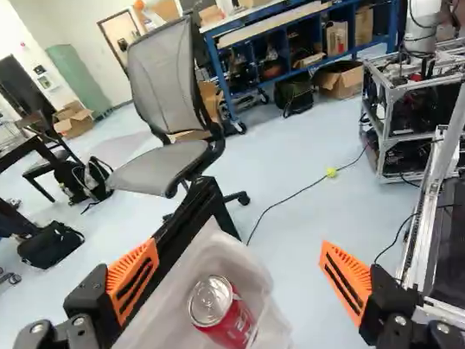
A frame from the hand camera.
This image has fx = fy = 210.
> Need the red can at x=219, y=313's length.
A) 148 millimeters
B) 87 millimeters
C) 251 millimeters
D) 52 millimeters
B) 87 millimeters
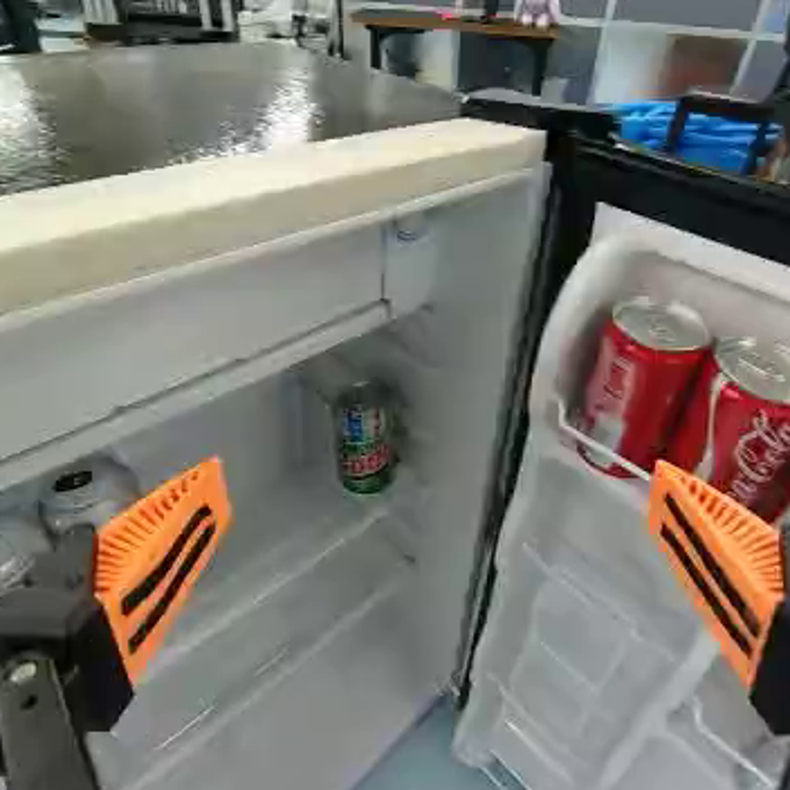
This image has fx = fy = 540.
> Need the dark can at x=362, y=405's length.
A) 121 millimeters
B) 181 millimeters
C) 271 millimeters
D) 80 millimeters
A) 121 millimeters
